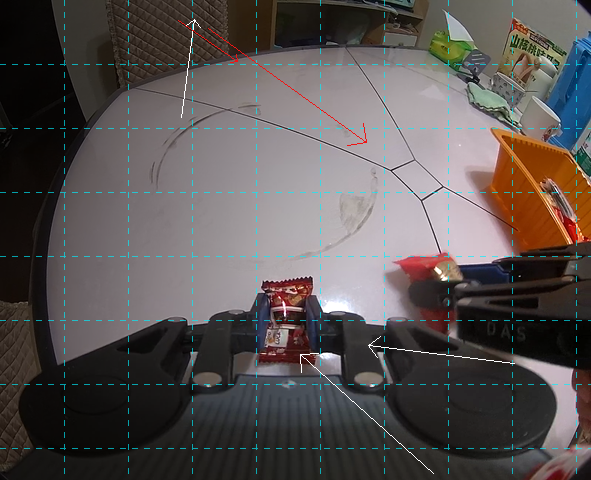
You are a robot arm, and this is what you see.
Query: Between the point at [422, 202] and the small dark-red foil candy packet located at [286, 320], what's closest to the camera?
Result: The small dark-red foil candy packet located at [286, 320]
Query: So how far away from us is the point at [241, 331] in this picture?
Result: 0.096 metres
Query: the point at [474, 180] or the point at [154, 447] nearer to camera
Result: The point at [154, 447]
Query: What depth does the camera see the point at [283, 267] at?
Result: 0.194 metres
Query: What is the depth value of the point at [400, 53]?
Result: 0.538 metres
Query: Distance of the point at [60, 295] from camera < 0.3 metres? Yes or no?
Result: Yes
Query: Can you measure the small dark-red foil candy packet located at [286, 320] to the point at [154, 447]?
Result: 0.115 metres
